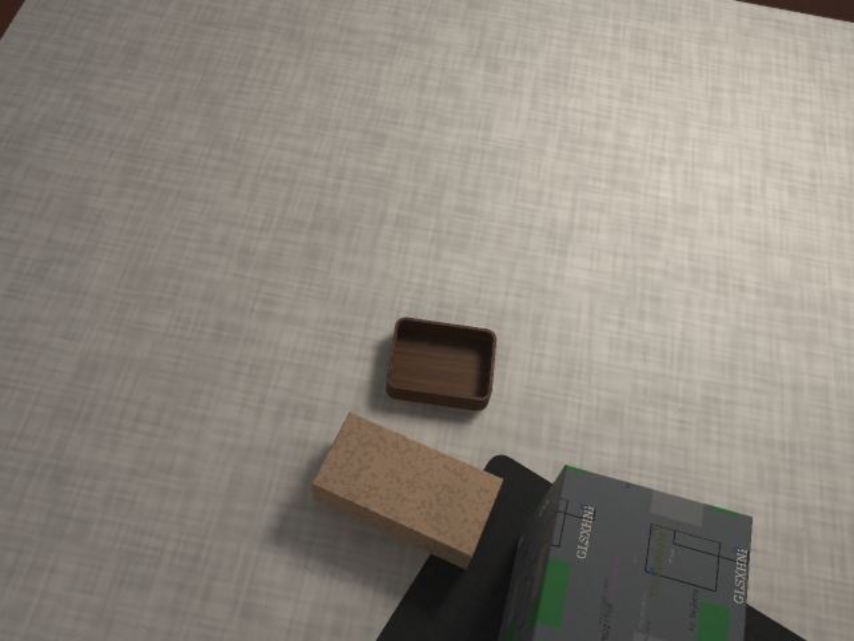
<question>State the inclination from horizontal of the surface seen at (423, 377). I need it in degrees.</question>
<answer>0°</answer>
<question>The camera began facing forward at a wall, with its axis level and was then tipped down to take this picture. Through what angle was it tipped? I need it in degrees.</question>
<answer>61°</answer>
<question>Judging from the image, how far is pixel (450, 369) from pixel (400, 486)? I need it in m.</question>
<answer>0.105 metres</answer>
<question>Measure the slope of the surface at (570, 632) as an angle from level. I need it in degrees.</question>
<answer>0°</answer>
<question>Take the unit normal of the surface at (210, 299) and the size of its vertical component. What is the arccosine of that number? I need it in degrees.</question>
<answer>0°</answer>
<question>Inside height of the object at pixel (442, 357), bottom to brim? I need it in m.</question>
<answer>0.016 metres</answer>
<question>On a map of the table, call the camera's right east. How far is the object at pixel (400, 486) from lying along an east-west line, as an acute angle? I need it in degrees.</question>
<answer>24°</answer>
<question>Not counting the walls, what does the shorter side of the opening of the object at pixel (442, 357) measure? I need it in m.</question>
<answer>0.050 metres</answer>
